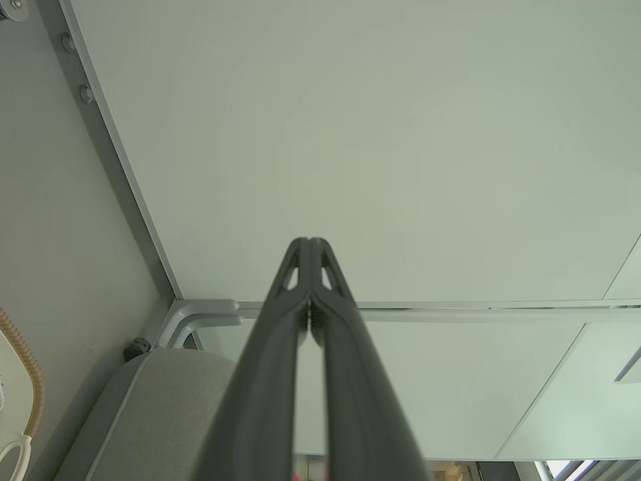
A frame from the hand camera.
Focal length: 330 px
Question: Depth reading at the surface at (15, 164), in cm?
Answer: 48.3 cm

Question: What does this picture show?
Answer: It shows a closed dark grey gripper in front of pale, smooth panels and a metal rail, with a rounded grey object at the lower left.

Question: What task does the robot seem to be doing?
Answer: Unclear; the gripper is closed and holds nothing visible.

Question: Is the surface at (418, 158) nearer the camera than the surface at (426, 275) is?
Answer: yes

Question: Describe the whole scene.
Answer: A pair of dark grey gripper fingers points forward in the middle of the view, with the tips touching. Behind them are large plain pale panels with a light metal rail running across, and a grey surface on the left. A rounded grey object sits at the lower left, next to part of a white item with a tan ribbed edge.

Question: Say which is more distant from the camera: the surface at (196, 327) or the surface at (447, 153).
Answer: the surface at (196, 327)

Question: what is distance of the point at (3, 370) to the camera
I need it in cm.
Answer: 36.1 cm

